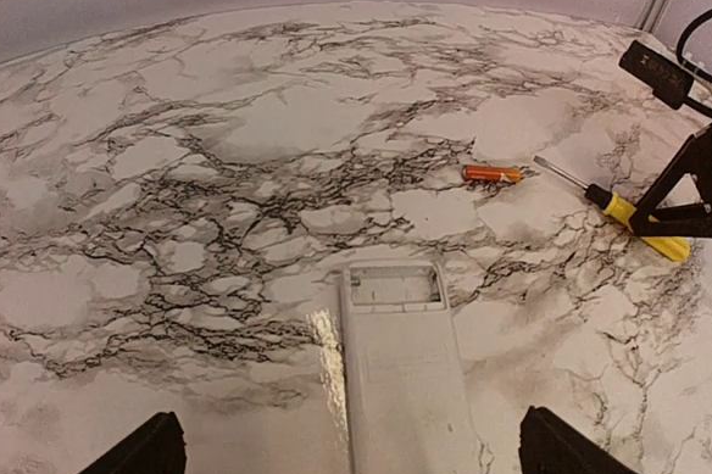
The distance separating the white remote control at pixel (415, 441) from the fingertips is 0.10 metres.
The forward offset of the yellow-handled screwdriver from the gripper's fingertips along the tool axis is 0.16 metres.
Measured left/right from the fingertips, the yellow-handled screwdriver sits 0.25 metres right.
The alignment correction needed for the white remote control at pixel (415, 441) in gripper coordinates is 0.03 metres right and 0.08 metres down.
